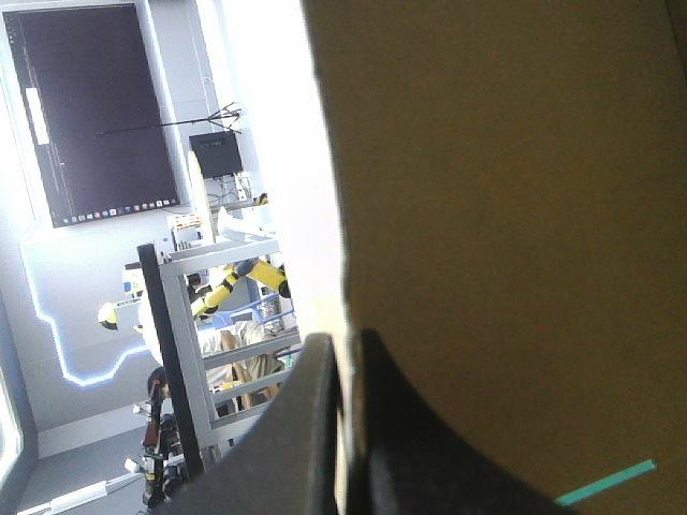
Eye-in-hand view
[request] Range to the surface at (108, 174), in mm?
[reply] approx. 4971 mm
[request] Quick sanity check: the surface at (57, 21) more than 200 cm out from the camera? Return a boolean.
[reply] true
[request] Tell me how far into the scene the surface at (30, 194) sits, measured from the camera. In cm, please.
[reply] approx. 493.4 cm
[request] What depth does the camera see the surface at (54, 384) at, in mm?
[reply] approx. 5179 mm
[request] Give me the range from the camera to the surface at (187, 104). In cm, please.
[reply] approx. 510.8 cm
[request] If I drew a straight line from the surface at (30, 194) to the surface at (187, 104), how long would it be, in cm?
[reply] approx. 164.8 cm
